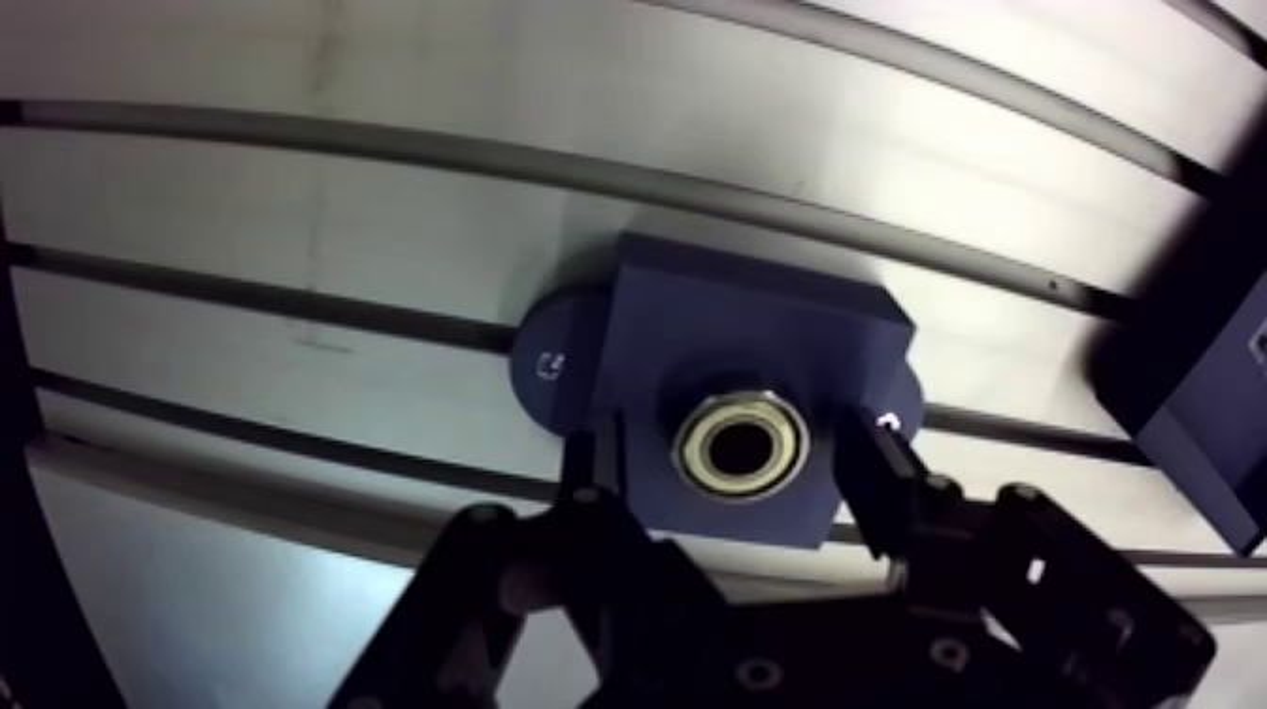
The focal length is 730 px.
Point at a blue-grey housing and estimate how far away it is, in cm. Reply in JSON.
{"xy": [755, 349], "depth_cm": 17.0}
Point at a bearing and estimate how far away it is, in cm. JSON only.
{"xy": [741, 444], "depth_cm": 17.5}
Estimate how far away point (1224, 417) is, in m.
0.20
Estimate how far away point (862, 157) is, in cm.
17.1
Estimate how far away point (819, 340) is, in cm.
16.8
